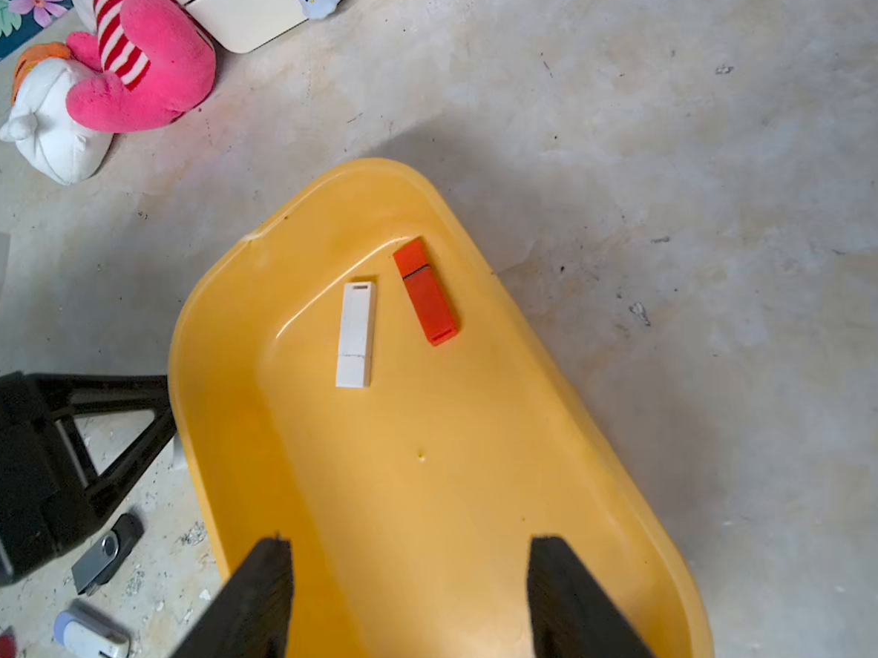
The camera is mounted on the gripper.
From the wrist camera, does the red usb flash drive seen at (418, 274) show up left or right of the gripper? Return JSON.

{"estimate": "right"}

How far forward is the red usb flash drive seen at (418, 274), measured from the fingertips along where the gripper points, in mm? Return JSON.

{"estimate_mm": 181}

